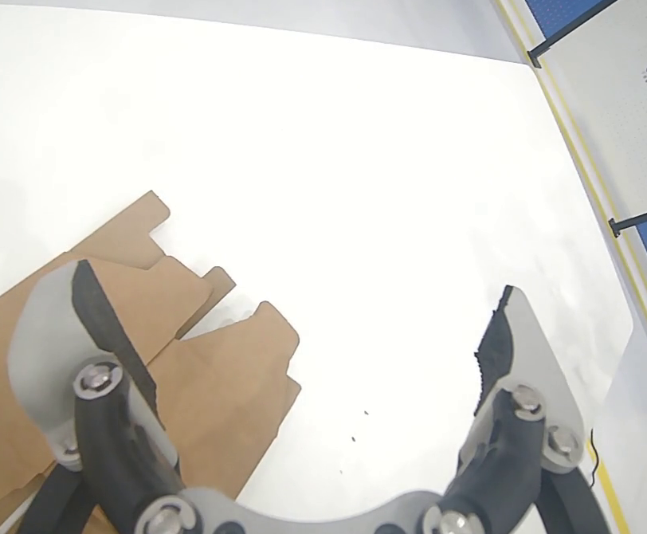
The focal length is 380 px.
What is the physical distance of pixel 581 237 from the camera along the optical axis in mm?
710

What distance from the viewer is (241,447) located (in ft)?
0.654

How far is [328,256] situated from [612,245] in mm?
3220

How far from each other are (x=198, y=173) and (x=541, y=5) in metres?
3.501

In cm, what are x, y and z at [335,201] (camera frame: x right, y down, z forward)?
(1.1, -5.8, 34.1)

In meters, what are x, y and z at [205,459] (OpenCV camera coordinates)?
(-0.059, 0.096, 0.186)

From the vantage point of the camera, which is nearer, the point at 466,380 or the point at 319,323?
the point at 319,323

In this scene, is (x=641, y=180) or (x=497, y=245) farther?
(x=641, y=180)

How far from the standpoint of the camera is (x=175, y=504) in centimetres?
5.6

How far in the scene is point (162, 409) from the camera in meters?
0.180

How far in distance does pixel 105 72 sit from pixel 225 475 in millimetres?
258

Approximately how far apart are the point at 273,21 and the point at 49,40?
4.202ft

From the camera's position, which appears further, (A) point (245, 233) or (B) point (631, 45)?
(B) point (631, 45)

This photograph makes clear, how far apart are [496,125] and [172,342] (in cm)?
60.1

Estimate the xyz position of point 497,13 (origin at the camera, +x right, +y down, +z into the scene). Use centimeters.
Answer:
(125.1, -181.5, 271.1)

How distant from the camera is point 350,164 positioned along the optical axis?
36.7 centimetres

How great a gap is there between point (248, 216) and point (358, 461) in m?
0.201

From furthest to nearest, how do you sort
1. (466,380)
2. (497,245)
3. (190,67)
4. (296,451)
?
(497,245), (466,380), (190,67), (296,451)

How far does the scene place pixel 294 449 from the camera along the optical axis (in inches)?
9.93

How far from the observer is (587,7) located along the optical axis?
2.536 metres

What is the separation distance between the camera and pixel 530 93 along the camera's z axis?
75.3 centimetres

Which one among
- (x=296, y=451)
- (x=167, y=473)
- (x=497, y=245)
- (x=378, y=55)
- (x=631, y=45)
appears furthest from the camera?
(x=631, y=45)

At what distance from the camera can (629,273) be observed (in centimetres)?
276.0
